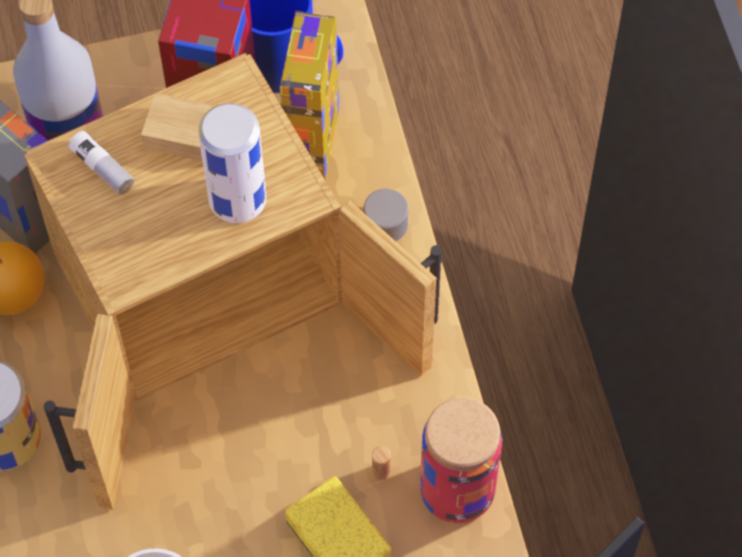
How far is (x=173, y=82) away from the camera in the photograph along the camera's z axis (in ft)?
6.95

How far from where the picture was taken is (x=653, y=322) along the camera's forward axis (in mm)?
2717

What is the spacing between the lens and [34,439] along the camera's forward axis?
6.770 ft

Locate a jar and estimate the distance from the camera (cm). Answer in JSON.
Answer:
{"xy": [460, 459], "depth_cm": 192.0}

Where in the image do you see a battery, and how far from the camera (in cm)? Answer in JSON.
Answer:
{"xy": [101, 162], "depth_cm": 197.2}

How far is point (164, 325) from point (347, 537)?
29.9cm

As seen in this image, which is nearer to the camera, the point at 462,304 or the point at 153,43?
the point at 153,43

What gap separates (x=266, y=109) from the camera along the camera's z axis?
2.02m

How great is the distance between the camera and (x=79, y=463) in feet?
6.68

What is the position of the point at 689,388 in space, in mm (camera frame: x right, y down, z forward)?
(390, 135, 2605)

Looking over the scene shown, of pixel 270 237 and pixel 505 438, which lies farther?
pixel 505 438

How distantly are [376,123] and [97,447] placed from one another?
515 mm

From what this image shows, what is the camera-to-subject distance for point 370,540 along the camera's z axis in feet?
6.59

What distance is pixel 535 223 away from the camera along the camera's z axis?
10.658ft

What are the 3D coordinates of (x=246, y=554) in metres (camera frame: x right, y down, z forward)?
(-0.119, 0.264, 2.037)

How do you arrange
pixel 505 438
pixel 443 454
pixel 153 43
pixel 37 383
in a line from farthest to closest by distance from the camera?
pixel 505 438, pixel 153 43, pixel 37 383, pixel 443 454

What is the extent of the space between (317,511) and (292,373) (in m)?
0.16

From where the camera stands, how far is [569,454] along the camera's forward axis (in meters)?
3.08

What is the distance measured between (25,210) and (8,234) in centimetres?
9.1
